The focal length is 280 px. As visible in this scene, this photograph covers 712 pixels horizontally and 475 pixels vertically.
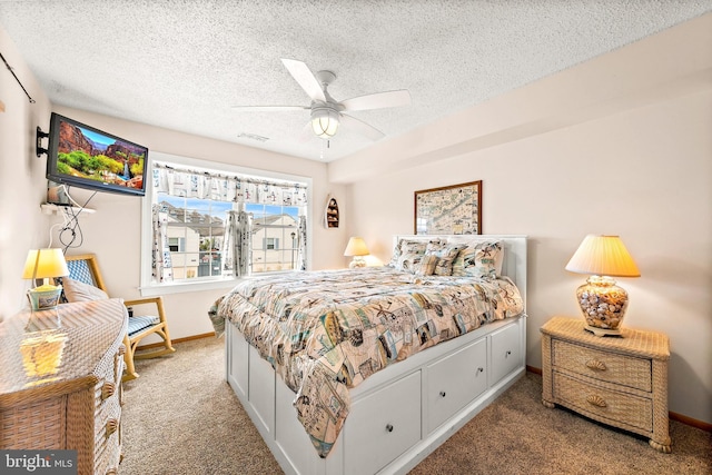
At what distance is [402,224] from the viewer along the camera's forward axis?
166 inches

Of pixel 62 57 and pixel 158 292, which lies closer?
pixel 62 57

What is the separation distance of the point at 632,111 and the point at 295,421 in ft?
10.8

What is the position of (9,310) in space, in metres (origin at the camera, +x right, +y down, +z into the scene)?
(-2.25, 0.48, 1.82)

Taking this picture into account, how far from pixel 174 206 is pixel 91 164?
1326 millimetres

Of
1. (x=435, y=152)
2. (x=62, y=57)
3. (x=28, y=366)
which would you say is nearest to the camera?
(x=28, y=366)

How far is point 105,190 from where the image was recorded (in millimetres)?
2592

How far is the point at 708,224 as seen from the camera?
195 cm

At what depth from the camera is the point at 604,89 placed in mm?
2100

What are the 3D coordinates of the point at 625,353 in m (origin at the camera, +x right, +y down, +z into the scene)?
(1.80, 0.77, 1.87)

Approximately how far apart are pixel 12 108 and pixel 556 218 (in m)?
4.33

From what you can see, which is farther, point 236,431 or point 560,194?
point 560,194

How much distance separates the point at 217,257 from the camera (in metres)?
4.03

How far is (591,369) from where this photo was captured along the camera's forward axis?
6.61 feet

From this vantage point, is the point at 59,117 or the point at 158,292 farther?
the point at 158,292

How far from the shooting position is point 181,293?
11.8ft

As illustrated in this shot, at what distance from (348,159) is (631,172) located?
3.34 meters

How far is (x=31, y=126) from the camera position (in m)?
2.21

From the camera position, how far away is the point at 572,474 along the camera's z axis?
1.57m

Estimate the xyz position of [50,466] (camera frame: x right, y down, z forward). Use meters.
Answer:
(-1.00, 0.75, 0.92)

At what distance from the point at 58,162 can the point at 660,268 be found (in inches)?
181

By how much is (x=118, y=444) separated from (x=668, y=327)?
146 inches

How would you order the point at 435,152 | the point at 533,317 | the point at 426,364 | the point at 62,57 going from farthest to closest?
the point at 435,152
the point at 533,317
the point at 62,57
the point at 426,364
